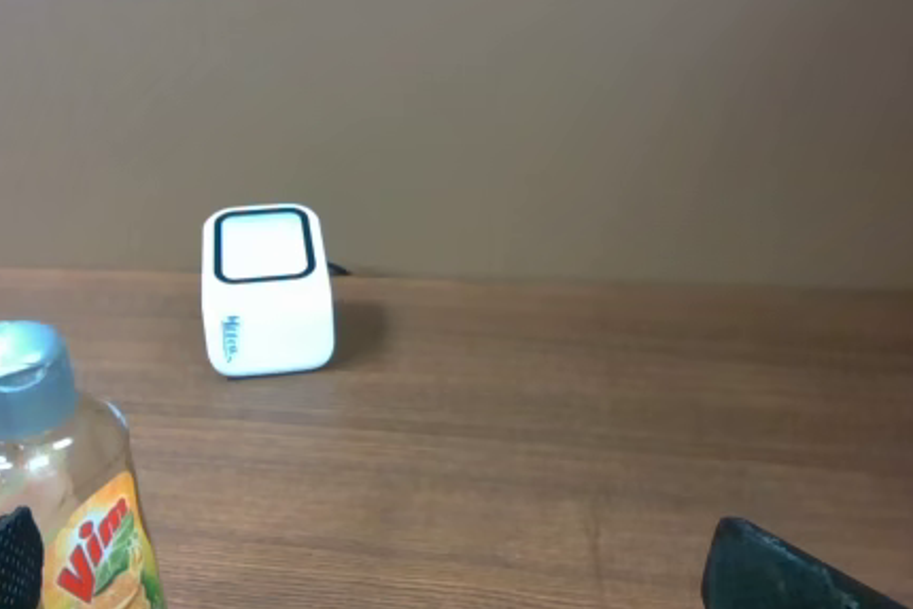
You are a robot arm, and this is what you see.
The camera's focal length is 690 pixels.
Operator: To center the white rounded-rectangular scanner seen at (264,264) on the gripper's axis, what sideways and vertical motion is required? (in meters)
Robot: 0.081 to the left; 0.114 down
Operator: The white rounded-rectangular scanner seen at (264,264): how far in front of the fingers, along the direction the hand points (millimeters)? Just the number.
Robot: 392
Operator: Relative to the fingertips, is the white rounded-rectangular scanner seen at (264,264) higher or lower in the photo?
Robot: higher
